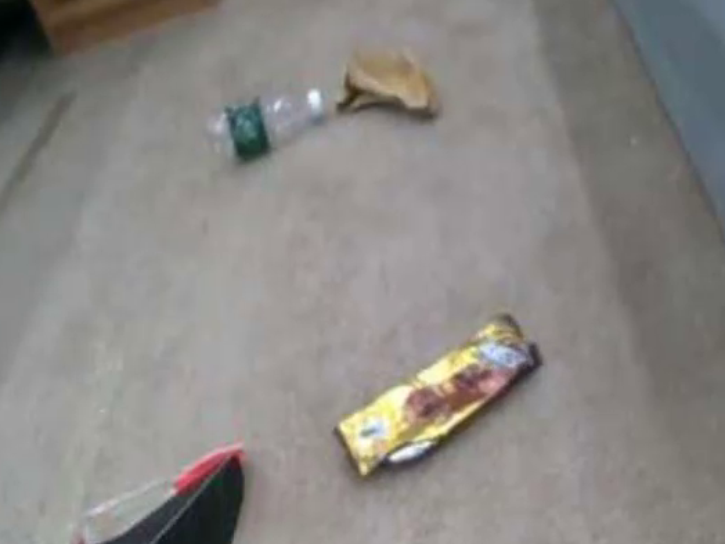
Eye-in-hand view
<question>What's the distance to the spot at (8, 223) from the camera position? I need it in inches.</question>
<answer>47.7 in.</answer>
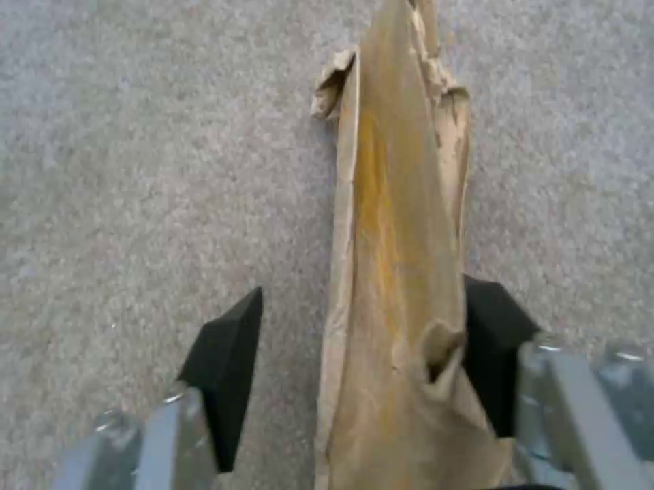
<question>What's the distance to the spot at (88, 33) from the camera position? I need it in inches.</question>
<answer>8.3 in.</answer>
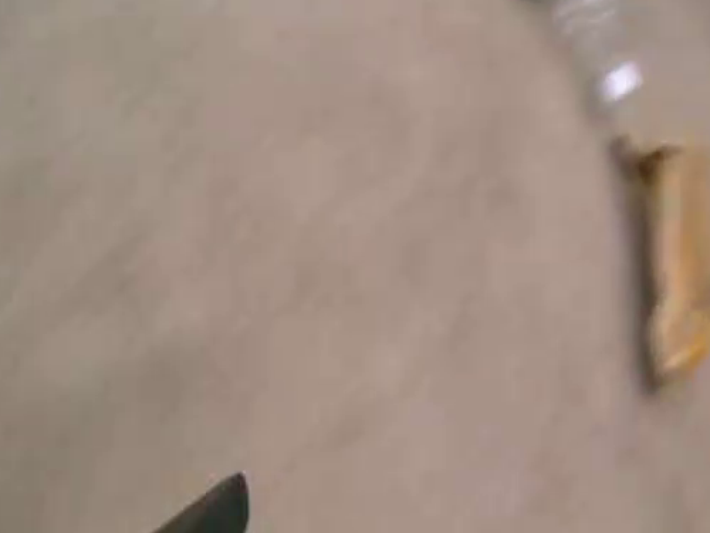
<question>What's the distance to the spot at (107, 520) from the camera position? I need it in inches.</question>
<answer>10.1 in.</answer>
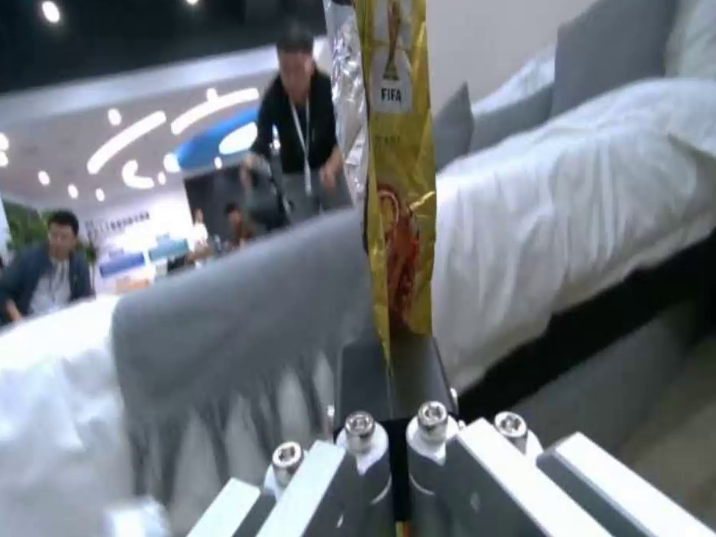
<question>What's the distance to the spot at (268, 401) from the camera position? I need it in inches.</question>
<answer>20.4 in.</answer>
